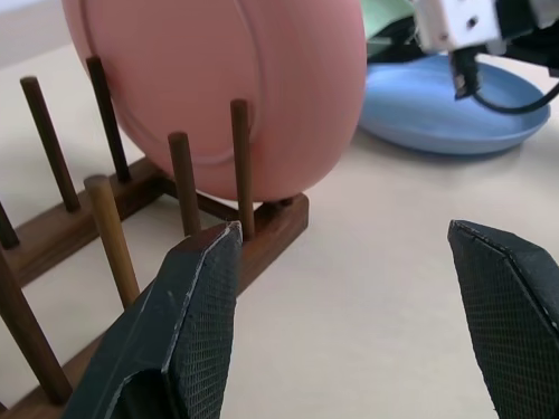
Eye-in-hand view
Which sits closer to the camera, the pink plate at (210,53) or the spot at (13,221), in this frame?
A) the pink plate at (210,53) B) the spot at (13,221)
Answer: A
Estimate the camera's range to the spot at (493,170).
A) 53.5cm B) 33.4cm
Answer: B
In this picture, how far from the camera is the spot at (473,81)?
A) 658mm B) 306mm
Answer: B
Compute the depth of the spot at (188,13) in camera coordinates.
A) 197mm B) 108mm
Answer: A
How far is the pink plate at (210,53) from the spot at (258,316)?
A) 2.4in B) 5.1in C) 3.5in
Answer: B
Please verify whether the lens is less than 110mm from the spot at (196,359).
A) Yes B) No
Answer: A
